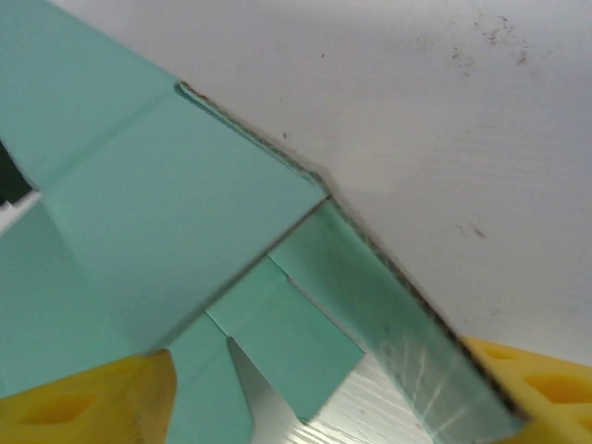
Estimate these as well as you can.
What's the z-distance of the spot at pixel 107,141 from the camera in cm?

11.9 centimetres

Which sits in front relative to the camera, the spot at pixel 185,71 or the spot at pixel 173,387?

the spot at pixel 173,387

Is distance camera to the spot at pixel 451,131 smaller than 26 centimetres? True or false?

true

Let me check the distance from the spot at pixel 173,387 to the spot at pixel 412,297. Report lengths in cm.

9.2 centimetres

